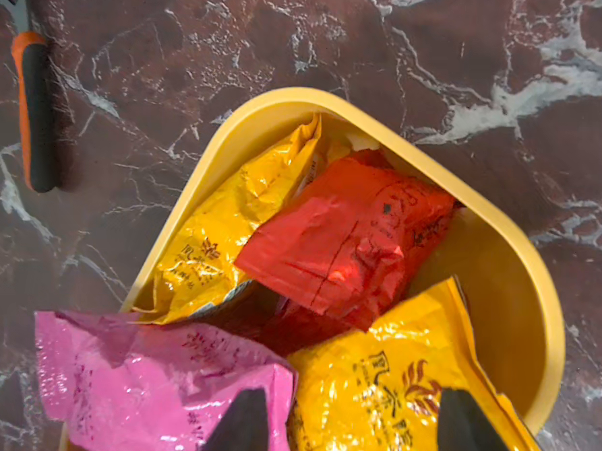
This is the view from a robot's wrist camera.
In camera coordinates, the orange-yellow sachet @ column 372, row 426 has a depth of 16.3 cm.
Seen from the camera, the pliers @ column 23, row 69 lie at a depth of 33.9 cm.
The distance between the camera and pixel column 569, row 366 comes out to 20.6 cm.
